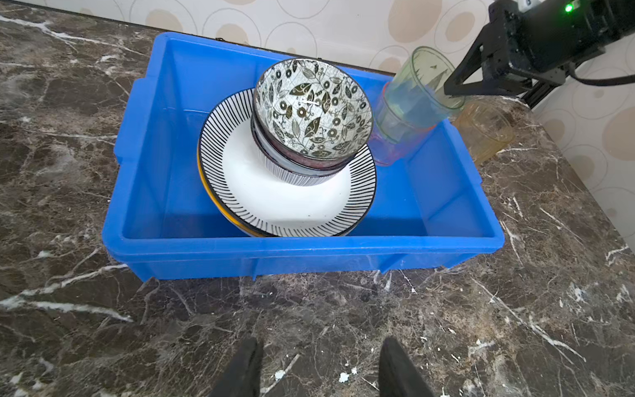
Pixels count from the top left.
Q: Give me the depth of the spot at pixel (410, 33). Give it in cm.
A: around 57.3 centimetres
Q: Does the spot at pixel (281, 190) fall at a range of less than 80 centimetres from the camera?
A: yes
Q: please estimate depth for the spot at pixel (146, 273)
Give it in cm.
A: around 24.1 centimetres
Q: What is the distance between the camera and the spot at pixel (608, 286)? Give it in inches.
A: around 17.7 inches
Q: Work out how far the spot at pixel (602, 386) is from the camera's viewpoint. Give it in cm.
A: around 35.5 centimetres
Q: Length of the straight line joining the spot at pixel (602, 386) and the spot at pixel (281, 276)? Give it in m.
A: around 0.431 metres
